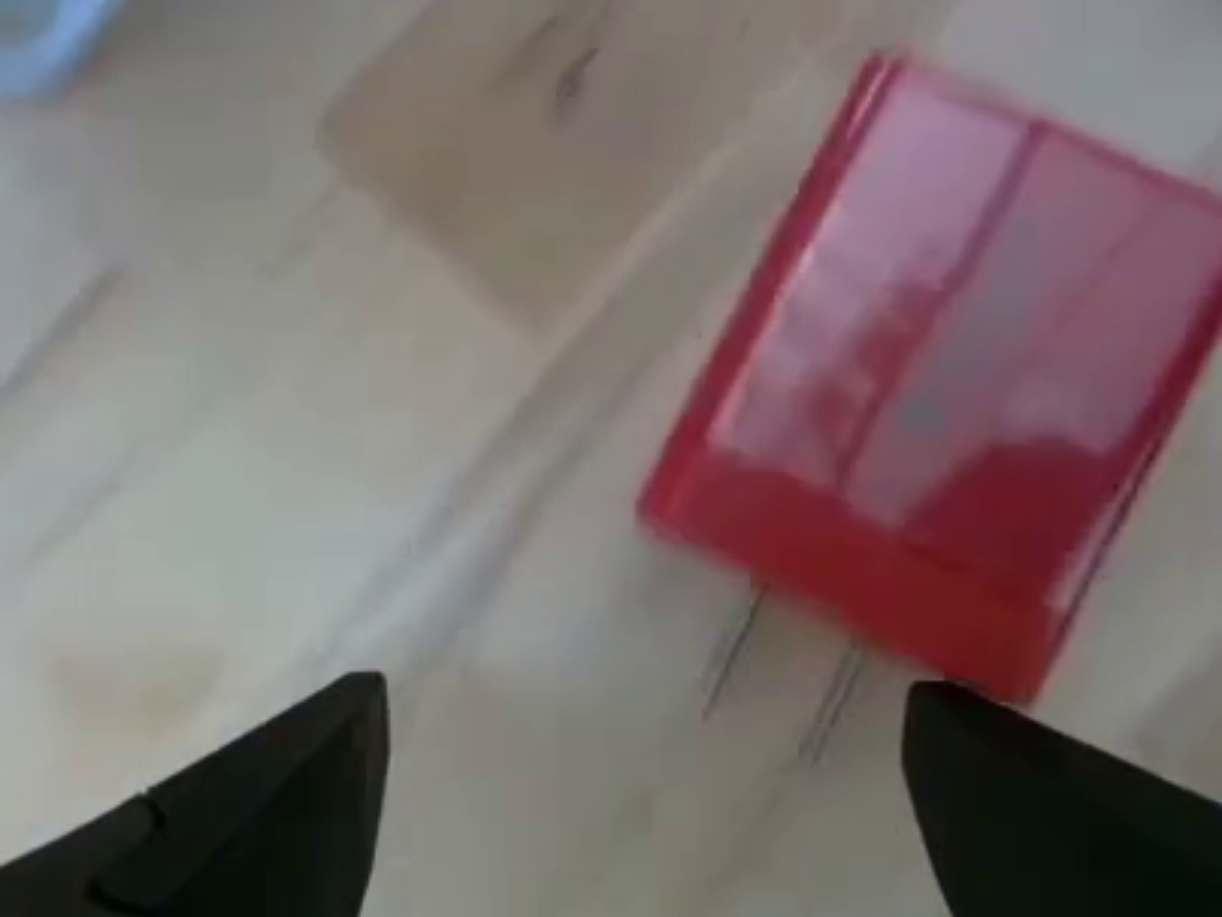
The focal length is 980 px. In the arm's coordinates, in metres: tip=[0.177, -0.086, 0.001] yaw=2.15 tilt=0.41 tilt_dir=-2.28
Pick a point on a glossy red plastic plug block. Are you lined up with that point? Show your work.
Glossy red plastic plug block: pixel (990, 301)
Where the gripper would land: (656, 696)
Error right in the picture ≈ 0.031 m
Error up in the picture ≈ 0.040 m
Picture right, in the arm's axes = (cos(yaw), sin(yaw)) = (cos(2.15), sin(2.15)) = (-0.547, 0.837)
Picture up, in the arm's axes = (-sin(yaw), cos(yaw)) = (-0.837, -0.547)
Move = error right · picture right + error up · picture up = 0.031 · (-0.547, 0.837) + 0.040 · (-0.837, -0.547) = (-0.050, 0.004) m
New position = tip + move = (0.177, -0.086) + (-0.050, 0.004) = (0.127, -0.082) m
Distance to move = √((-0.050)² + 0.004²) = 0.050 m
Lined up (within 0.02 m)? 0.050 ≥ 0.02, so no
